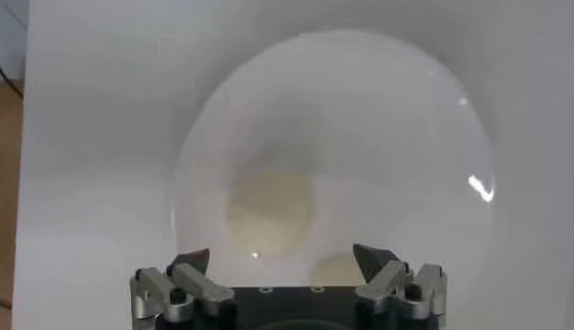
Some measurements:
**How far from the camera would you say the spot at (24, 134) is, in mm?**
It's 281 millimeters away.

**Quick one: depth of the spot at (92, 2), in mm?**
Around 284 millimeters.

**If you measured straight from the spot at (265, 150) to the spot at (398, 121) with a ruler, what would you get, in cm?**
approx 13.2 centimeters

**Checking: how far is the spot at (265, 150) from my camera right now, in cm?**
32.3 centimeters or so.

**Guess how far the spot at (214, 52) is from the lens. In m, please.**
I'd say 0.310 meters.

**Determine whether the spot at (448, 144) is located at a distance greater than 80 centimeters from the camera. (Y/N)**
N.

